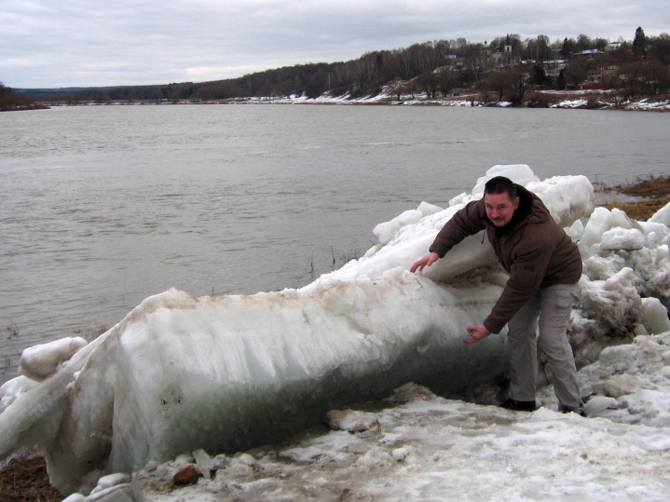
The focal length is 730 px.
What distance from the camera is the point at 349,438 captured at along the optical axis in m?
4.49

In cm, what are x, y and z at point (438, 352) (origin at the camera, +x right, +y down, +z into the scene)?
(77, 75, 543)

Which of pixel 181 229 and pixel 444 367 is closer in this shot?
pixel 444 367

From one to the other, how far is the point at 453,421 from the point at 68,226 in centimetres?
1672

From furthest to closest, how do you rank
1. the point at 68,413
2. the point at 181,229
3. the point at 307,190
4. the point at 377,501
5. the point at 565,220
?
the point at 307,190
the point at 181,229
the point at 565,220
the point at 68,413
the point at 377,501

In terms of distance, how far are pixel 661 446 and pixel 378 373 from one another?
184 centimetres

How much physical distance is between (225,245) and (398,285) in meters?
11.3

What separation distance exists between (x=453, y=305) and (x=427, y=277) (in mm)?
306

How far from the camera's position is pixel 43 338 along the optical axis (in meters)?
10.2

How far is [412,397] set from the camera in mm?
5184

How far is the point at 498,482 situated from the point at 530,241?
1.75 meters

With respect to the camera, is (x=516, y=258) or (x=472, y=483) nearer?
(x=472, y=483)

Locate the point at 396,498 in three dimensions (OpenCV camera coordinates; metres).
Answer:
(0.31, 1.22, 3.66)

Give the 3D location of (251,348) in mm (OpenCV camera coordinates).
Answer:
(-501, 589, 4505)

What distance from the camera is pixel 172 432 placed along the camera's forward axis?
4189 mm

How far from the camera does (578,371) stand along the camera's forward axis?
610 cm

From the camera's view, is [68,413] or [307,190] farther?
[307,190]

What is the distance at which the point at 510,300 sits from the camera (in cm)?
494

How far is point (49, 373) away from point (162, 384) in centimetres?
117

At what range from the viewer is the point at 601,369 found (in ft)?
19.4

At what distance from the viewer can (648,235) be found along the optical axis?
8.34m

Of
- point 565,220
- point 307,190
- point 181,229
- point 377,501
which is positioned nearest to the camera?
point 377,501

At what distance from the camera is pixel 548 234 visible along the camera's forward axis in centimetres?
491
